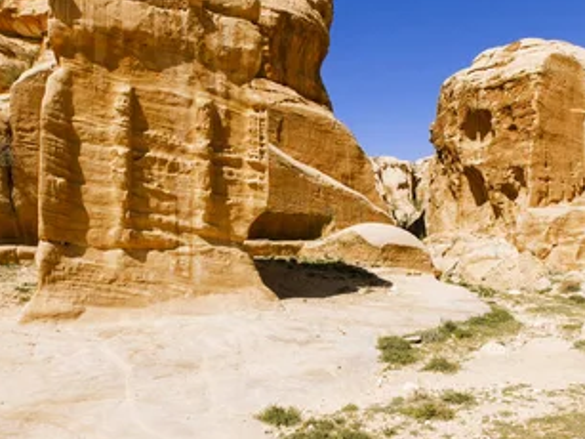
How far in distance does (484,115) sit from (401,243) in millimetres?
11734

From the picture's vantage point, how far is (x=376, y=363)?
8.34 meters

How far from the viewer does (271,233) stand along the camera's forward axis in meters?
18.4

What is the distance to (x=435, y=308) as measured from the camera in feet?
40.9

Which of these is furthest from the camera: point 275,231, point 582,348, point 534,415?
point 275,231

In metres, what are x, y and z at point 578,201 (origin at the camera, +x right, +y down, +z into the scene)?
(11.69, -0.73, 20.90)

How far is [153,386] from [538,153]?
2062cm

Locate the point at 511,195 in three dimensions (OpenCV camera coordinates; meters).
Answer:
(10.34, -1.11, 24.38)

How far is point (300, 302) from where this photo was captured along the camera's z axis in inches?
488

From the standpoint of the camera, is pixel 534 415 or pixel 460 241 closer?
pixel 534 415

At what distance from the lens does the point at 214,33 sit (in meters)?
12.4

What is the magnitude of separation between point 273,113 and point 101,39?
987 cm

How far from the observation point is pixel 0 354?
8.47 metres

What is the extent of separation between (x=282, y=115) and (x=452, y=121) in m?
11.6

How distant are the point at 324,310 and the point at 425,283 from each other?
4.97 m

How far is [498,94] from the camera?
969 inches

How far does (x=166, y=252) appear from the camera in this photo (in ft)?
37.6

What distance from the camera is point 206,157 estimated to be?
12.0 meters

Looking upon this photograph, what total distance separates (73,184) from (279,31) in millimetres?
16063

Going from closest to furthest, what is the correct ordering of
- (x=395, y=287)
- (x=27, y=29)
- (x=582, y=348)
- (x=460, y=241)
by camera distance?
(x=582, y=348) < (x=395, y=287) < (x=27, y=29) < (x=460, y=241)

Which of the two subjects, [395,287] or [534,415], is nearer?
[534,415]

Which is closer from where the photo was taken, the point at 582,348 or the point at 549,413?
the point at 549,413

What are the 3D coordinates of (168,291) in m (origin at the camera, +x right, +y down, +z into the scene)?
(-2.45, 1.45, 11.20)
